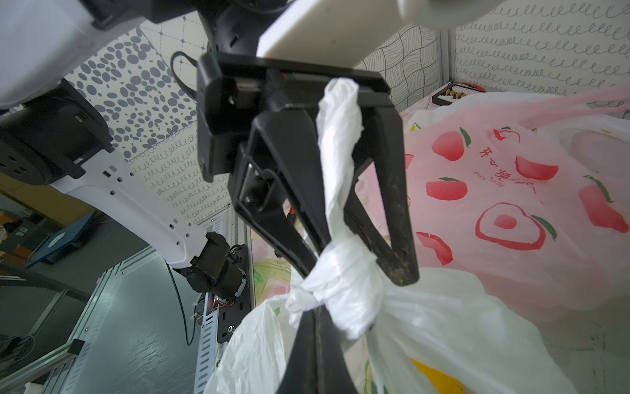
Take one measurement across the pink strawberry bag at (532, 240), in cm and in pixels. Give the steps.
Real span ≈ 32.4 cm
Opposite edges: (513, 103), (543, 319)
Apparent span = √((543 - 513)² + (319 - 103)²) = 218 px
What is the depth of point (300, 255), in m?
0.103
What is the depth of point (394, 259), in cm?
10.5
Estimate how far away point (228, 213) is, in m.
0.702
